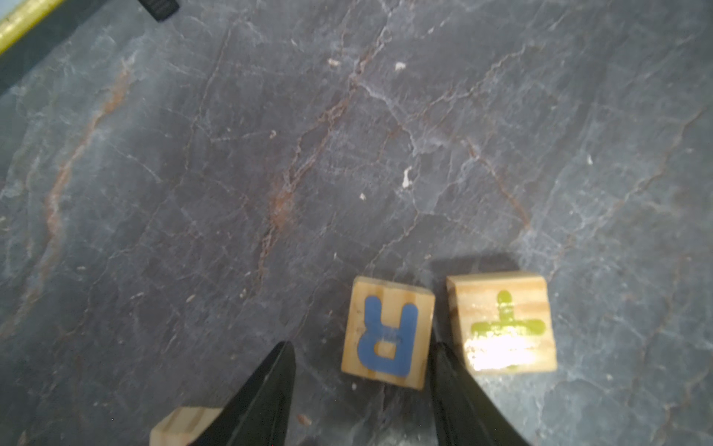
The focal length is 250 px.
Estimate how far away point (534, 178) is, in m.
0.101
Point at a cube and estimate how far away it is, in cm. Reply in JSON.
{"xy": [186, 422], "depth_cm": 9.6}
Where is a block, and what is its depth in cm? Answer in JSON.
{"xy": [387, 339], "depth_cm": 8.6}
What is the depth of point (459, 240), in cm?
10.2
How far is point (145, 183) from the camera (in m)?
0.117
